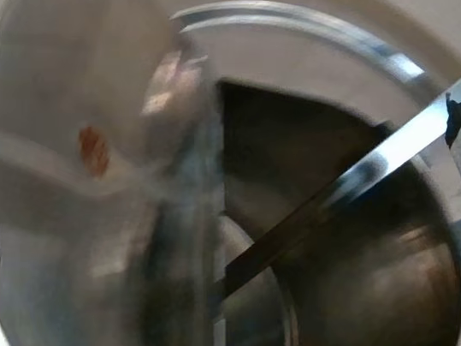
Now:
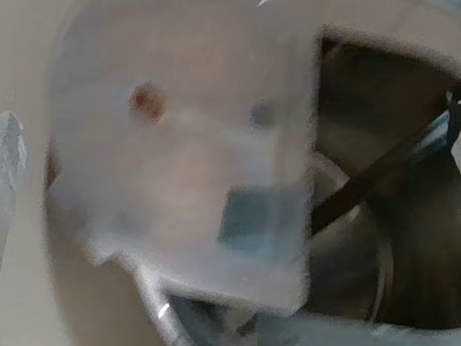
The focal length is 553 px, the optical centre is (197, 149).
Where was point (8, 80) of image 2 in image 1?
out of view
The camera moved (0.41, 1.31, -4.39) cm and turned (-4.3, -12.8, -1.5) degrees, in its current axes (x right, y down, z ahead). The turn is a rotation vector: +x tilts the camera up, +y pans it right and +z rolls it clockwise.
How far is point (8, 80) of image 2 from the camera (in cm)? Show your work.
Match in image 1: out of view, so can't triangulate
Estimated depth ≈ 24.1 cm
